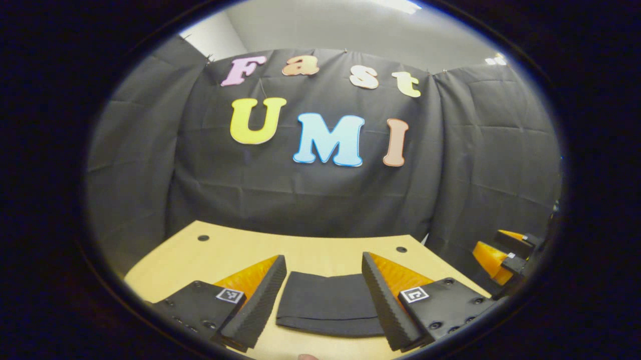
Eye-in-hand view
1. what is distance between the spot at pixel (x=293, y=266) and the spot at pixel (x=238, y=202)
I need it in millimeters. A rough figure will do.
594 mm
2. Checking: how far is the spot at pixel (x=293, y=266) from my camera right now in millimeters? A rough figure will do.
488 mm
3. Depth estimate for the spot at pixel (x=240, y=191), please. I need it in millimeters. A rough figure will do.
877 mm
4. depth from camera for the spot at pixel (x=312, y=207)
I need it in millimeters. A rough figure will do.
919 mm
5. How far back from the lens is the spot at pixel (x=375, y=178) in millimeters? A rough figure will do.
917 mm
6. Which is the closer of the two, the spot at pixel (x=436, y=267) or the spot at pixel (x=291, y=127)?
The spot at pixel (x=436, y=267)
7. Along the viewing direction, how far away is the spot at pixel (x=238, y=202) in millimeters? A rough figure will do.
871 mm
